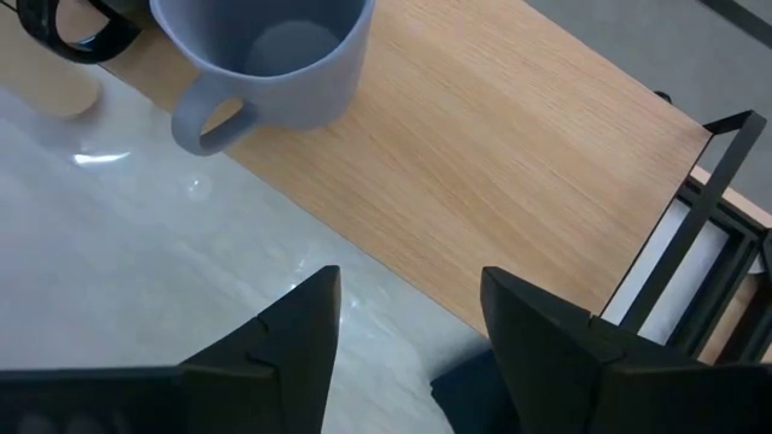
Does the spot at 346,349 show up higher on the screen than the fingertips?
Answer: no
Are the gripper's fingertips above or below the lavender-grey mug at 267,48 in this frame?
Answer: below
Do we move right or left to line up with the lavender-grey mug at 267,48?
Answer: left
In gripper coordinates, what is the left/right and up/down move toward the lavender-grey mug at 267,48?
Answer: left 3.2 inches, then up 2.7 inches
